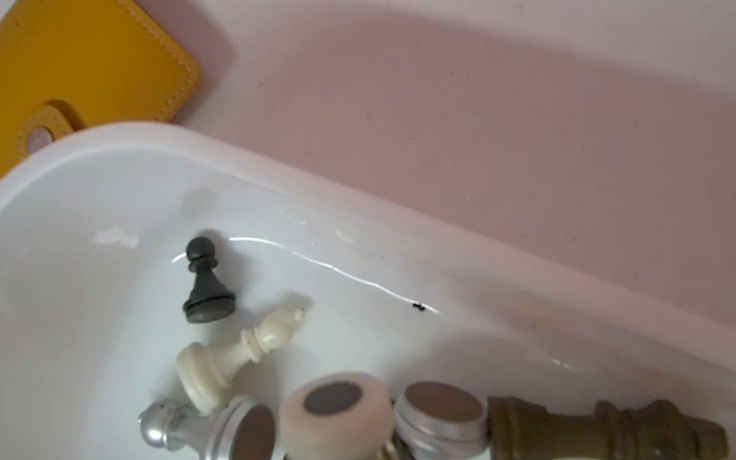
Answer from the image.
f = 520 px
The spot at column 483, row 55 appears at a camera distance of 0.165 metres.
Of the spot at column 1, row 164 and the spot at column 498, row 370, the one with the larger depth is the spot at column 1, row 164.
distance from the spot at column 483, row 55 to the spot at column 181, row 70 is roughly 0.100 metres
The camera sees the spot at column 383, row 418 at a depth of 0.091 metres.
